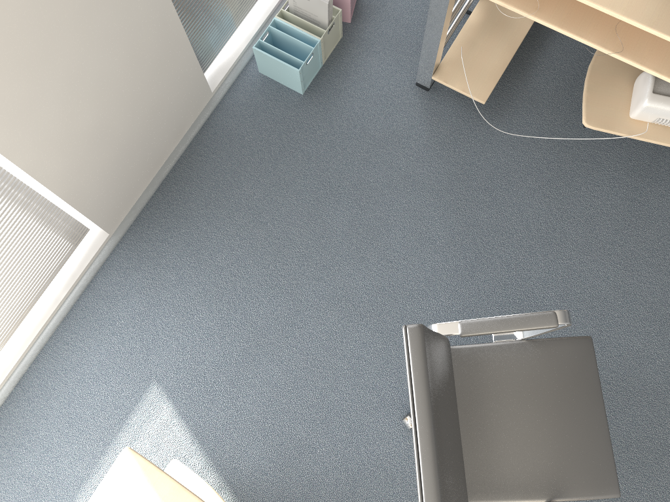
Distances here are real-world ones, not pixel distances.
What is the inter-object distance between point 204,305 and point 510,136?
1561 millimetres

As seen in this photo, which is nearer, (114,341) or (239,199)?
(114,341)

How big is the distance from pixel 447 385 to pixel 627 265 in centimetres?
136

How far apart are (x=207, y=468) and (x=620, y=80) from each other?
230 cm

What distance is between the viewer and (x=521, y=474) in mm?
1758

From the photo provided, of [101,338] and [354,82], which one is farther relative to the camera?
[354,82]

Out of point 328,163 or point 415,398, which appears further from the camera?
point 328,163

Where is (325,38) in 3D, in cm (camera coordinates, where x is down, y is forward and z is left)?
(-97, 264, 4)

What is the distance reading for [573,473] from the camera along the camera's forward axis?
1735mm

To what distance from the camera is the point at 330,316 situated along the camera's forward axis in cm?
244

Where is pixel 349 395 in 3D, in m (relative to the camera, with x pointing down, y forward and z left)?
(0.58, 2.35, -0.06)

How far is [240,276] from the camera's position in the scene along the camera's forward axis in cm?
250

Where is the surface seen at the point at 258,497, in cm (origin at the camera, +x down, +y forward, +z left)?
(96, 226, 30)

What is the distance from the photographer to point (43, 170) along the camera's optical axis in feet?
6.39

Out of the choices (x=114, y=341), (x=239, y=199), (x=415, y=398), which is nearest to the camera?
(x=415, y=398)

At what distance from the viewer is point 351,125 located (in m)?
2.68

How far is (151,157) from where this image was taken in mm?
2508

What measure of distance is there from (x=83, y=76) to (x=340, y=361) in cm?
142

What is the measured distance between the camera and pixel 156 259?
8.32ft

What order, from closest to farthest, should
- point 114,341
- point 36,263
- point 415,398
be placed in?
point 415,398 → point 36,263 → point 114,341

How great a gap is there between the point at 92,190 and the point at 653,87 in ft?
7.16

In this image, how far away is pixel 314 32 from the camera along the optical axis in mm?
2660

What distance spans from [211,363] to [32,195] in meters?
0.94
